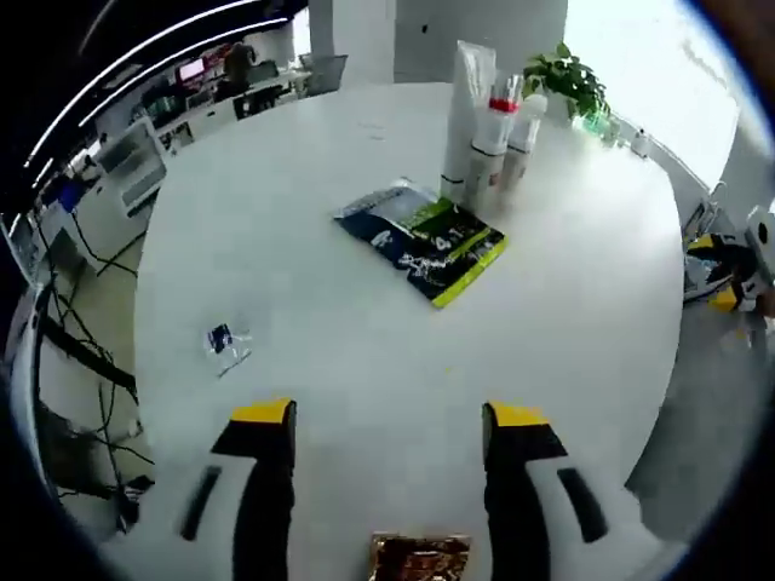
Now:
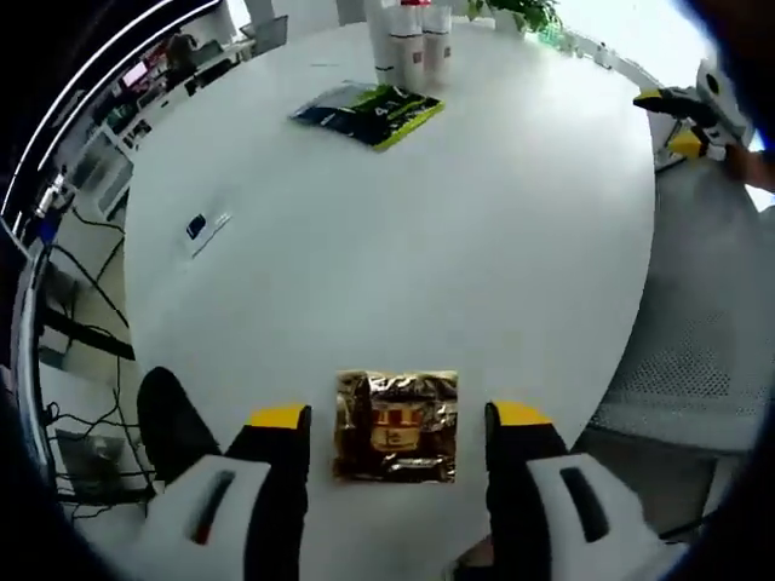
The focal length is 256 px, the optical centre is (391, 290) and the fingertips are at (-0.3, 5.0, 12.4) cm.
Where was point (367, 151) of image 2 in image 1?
[422, 303]
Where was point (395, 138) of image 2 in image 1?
[456, 290]
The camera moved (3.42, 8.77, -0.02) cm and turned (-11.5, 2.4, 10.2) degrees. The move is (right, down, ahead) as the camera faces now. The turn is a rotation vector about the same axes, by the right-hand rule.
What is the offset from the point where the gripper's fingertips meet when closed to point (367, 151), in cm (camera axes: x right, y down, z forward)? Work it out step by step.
Same point in image 1: (422, 303)
Lens distortion: too large to triangulate
Estimated depth ≈ 19.2 cm
Right of the camera ≈ -2.0 cm
Down from the camera ≈ -11.6 cm
From the fingertips = (right, down, depth) - fingertips = (-2.0, -11.6, 19.2) - (-0.3, 5.0, 12.4) = (-1.7, -16.6, 6.8) cm
Would closing now pinch that exact spot? no
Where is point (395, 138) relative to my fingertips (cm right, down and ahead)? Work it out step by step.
Same point in image 1: (456, 290)
Lens distortion: too large to triangulate
Estimated depth ≈ 19.6 cm
Right of the camera ≈ 0.3 cm
Down from the camera ≈ -13.3 cm
From the fingertips = (right, down, depth) - fingertips = (0.3, -13.3, 19.6) - (-0.3, 5.0, 12.4) = (0.6, -18.3, 7.2) cm
Would closing now pinch that exact spot? no
